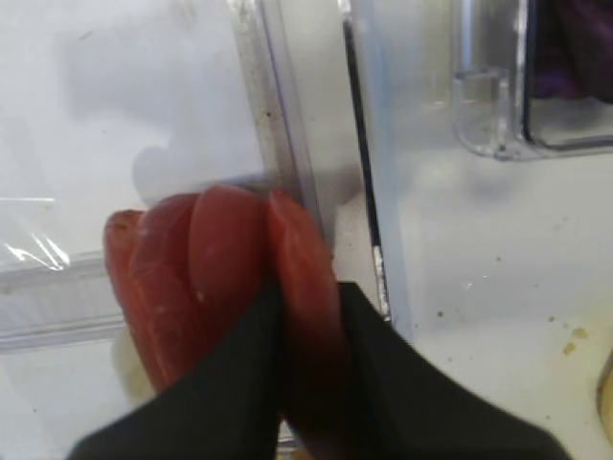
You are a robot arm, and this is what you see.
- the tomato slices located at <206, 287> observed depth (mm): 117
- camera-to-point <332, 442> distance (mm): 102
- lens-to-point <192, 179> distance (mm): 170
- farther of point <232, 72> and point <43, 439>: point <43, 439>
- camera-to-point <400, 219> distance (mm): 168
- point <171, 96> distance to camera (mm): 160
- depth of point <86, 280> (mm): 187
